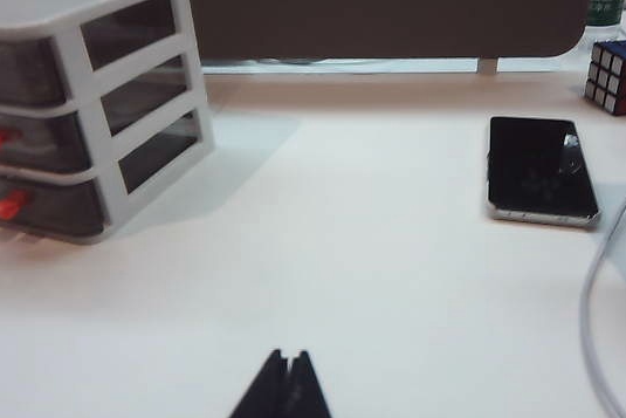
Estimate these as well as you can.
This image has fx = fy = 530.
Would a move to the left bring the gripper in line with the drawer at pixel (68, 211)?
Yes.
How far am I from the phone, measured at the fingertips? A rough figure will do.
363 mm.
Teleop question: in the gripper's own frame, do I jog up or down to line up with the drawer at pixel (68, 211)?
Down.
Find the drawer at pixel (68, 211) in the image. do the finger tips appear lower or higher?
Lower.
